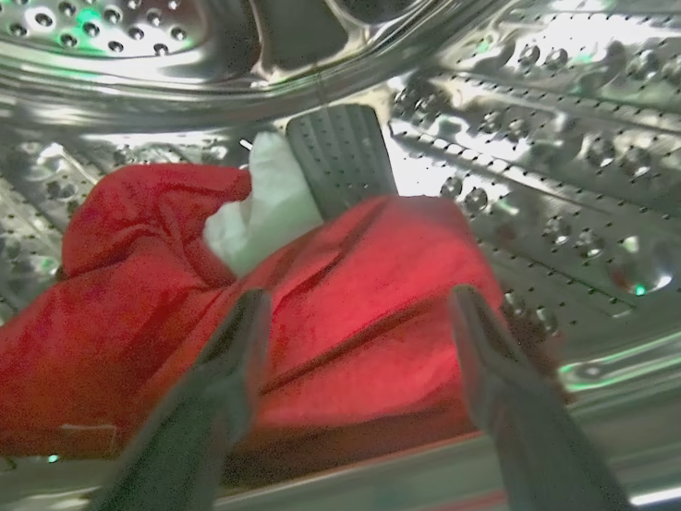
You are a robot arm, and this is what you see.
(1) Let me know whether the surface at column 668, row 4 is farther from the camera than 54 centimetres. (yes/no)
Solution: No
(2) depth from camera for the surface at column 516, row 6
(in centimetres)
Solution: 30.6 centimetres from the camera.
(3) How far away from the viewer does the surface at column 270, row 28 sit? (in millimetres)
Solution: Roughly 321 millimetres from the viewpoint.
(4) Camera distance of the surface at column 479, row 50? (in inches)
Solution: 12.6 inches or so.
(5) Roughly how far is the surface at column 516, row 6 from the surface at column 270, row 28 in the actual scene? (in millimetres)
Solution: roughly 168 millimetres
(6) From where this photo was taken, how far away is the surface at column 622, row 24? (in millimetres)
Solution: Estimated at 265 millimetres.
